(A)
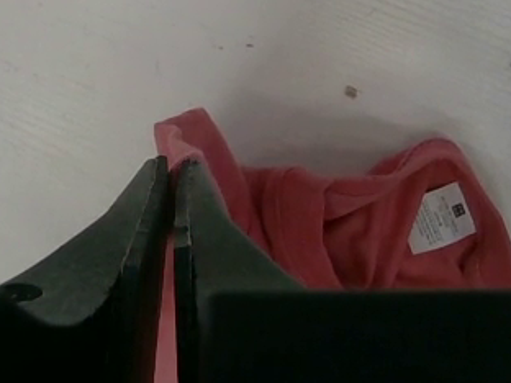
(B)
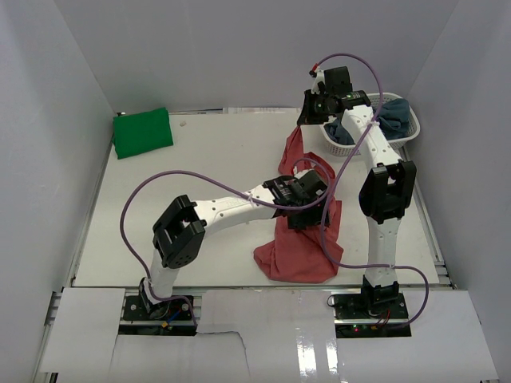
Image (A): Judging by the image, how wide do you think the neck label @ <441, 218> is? approx. 2.8 cm
